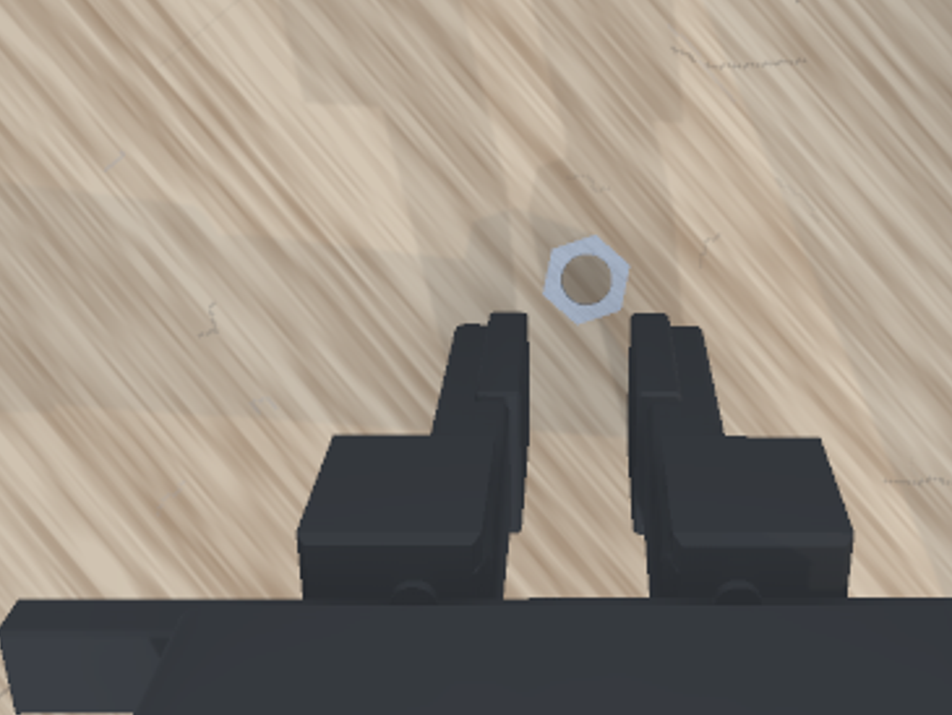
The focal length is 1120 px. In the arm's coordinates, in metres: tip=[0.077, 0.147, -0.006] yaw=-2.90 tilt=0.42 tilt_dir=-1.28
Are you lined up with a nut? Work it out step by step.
Nut: at (556, 280)
Spot straight below the gripper: (579, 374)
Error right in the image ≈ -0.004 m
Error up in the image ≈ 0.016 m
Image right, in the arm's axes = (cos(yaw), sin(yaw)) = (cos(-2.90), sin(-2.90)) = (-0.971, -0.239)
Image up, in the arm's axes = (-sin(yaw), cos(yaw)) = (0.239, -0.971)
Move = error right × image right + error up × image up = -0.004 × (-0.971, -0.239) + 0.016 × (0.239, -0.971) = (0.008, -0.015) m
New position = tip + move = (0.077, 0.147) + (0.008, -0.015) = (0.085, 0.132) m
Length of the move = √(0.008² + (-0.015)²) = 0.017 m
Lined up (within 0.02 m)? 0.017 < 0.02, so yes
